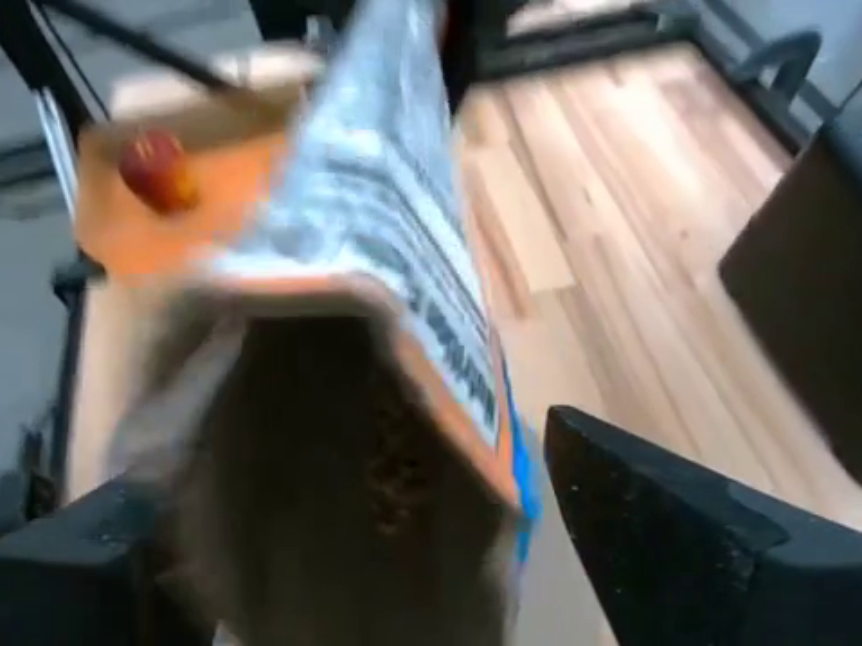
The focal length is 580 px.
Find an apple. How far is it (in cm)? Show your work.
Location: (159, 179)
Edges: (141, 130), (168, 212)
Size in pixels = √((168 − 141)² + (212 − 130)²) = 86 px
Physical size ≈ 8.7 cm
Depth = focal length × physical size / size in pixels = 580 × 8.7 / 86 = 58.7 cm
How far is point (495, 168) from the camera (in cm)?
62.4
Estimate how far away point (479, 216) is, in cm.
58.8
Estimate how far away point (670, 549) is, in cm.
7.0
